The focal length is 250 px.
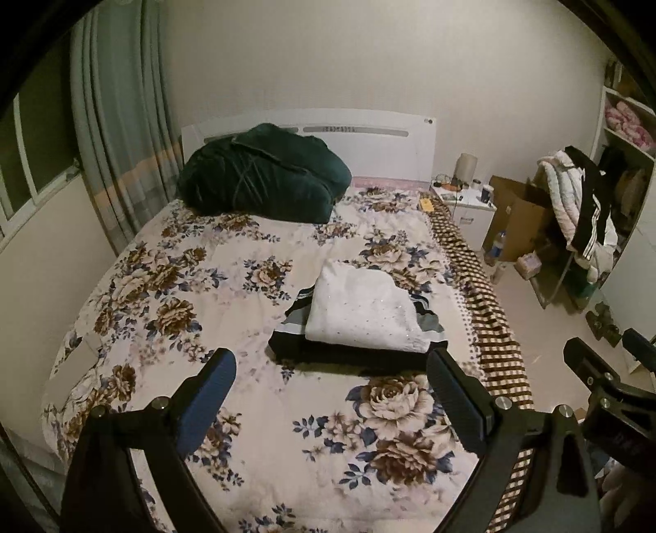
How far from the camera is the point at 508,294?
1410 millimetres

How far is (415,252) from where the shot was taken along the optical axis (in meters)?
0.93

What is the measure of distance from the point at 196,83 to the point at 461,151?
6.165 feet

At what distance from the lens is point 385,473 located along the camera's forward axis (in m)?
0.41

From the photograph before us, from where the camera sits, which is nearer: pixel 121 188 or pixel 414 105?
pixel 121 188

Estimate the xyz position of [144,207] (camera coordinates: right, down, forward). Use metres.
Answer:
(-1.157, -0.452, 1.223)

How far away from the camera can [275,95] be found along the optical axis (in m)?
1.25

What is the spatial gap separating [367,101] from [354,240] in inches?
39.04

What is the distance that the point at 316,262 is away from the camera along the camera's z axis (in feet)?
2.90

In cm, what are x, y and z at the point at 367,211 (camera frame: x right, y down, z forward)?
(17.9, -32.5, 116.7)

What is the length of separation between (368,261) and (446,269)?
11.38 inches

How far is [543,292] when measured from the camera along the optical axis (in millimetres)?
1357

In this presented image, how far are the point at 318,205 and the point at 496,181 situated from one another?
4.646 feet

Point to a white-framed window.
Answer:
(37, 172)

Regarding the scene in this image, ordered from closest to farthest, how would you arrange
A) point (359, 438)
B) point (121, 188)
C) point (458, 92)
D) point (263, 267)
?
point (359, 438), point (263, 267), point (121, 188), point (458, 92)

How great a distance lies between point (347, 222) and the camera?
1.08 meters

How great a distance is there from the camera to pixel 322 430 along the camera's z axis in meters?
0.48

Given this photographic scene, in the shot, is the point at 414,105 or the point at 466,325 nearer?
the point at 466,325
